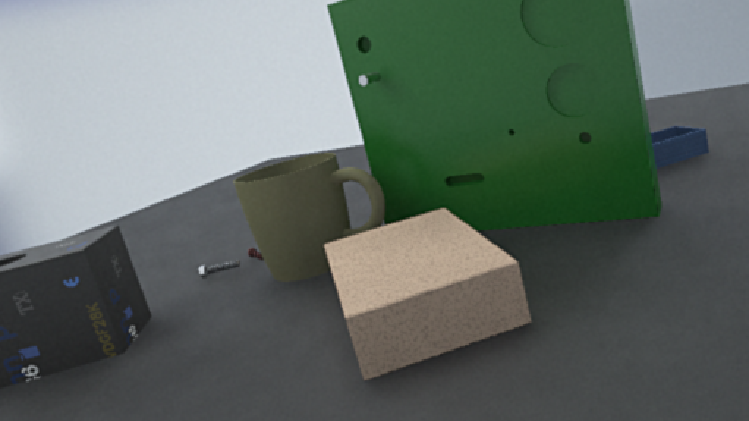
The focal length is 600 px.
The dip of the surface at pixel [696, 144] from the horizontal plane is 90°.
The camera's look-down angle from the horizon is 13°.
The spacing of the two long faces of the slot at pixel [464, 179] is 8 mm.
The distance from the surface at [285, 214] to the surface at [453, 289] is 180 mm.
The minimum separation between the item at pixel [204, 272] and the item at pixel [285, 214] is 41 mm.
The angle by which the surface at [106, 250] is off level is 90°.
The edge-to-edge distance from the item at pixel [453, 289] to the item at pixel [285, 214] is 31 mm.
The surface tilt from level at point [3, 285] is 90°.
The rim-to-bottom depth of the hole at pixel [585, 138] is 7 mm.
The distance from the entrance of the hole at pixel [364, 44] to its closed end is 7 mm.
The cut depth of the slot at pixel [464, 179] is 9 mm.
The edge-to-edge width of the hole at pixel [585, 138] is 8 mm.
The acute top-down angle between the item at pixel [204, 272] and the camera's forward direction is 84°.
